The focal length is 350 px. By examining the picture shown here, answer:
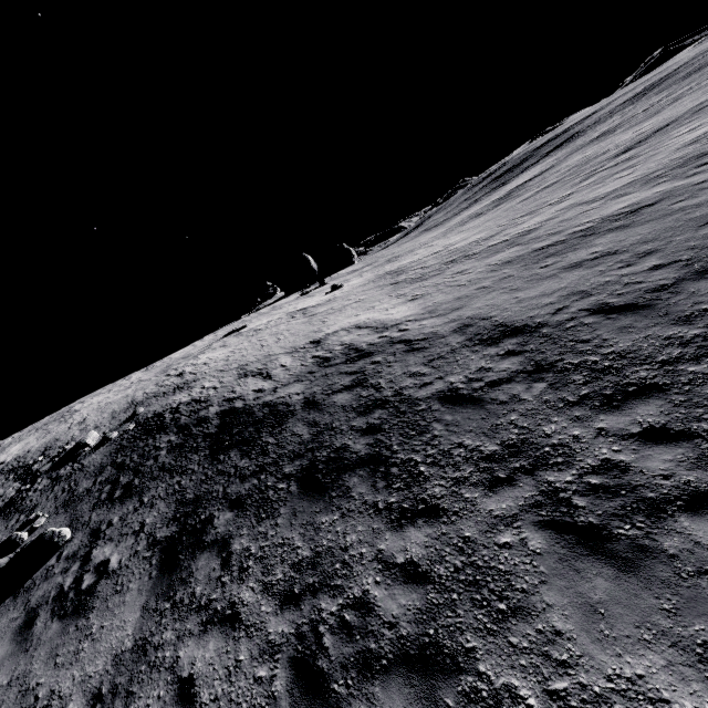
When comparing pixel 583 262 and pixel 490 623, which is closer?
pixel 490 623

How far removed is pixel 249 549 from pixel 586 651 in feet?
21.1

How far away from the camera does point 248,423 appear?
13688mm

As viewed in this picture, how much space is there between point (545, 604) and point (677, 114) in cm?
3566

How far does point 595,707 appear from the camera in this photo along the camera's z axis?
10.6 feet

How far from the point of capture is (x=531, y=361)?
27.1 ft

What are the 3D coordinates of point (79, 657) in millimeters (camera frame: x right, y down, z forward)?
(-5791, 6397, 7457)

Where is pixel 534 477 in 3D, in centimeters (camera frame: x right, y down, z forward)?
(285, 195, 559)

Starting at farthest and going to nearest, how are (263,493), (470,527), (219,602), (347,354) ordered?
(347,354), (263,493), (219,602), (470,527)

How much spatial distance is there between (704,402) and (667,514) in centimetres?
202

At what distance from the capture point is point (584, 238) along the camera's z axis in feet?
43.0

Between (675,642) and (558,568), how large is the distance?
1.15m

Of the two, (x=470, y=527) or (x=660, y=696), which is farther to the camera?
(x=470, y=527)

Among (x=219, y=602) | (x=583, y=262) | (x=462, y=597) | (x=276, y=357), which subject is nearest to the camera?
(x=462, y=597)

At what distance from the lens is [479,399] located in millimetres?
8000

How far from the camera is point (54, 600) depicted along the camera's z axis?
9.48 m

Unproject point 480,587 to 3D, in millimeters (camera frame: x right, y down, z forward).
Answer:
(1659, 3065, 4637)

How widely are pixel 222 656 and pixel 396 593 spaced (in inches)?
127

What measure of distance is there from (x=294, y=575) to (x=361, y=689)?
246 cm

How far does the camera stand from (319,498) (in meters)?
8.09

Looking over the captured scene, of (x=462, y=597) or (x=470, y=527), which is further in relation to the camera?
(x=470, y=527)

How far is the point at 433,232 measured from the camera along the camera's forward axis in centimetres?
5825

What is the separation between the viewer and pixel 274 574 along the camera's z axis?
6828 millimetres
